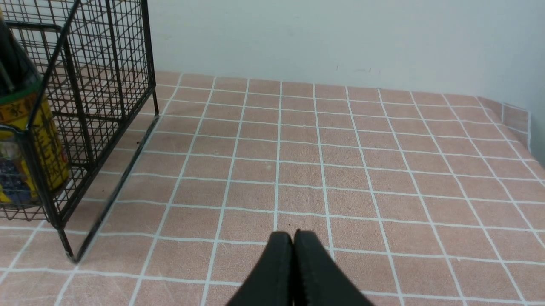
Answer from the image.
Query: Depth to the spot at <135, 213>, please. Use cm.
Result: Roughly 34 centimeters.
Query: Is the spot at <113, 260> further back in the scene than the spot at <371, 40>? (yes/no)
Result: No.
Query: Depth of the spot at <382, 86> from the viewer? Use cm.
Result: Roughly 58 centimeters.
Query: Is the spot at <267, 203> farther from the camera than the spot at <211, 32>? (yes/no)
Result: No.
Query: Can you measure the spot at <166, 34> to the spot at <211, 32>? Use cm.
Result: Roughly 6 centimeters.
